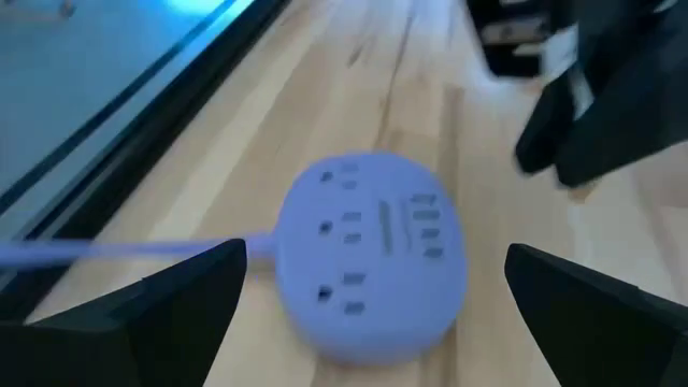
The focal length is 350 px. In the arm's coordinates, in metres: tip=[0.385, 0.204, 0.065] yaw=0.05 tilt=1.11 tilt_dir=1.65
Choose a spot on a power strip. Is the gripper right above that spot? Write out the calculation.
Power strip: at (371, 242)
Spot straight below the gripper: (378, 314)
Error right in the picture ~ -0.001 m
Error up in the picture ~ 0.033 m
Picture right, in the arm's axes = (cos(yaw), sin(yaw)) = (cos(0.05), sin(0.05)) = (0.999, 0.050)
Picture up, in the arm's axes = (-sin(yaw), cos(yaw)) = (-0.050, 0.999)
Move = error right * picture right + error up * picture up = -0.001 * (0.999, 0.050) + 0.033 * (-0.050, 0.999) = (-0.003, 0.033) m
Target = tip + move = (0.385, 0.204) + (-0.003, 0.033) = (0.382, 0.237) m
Distance to move = sqrt((-0.003)**2 + 0.033**2) = 0.033 m
Lined up (within 0.02 m)? 0.033 >= 0.02, so no
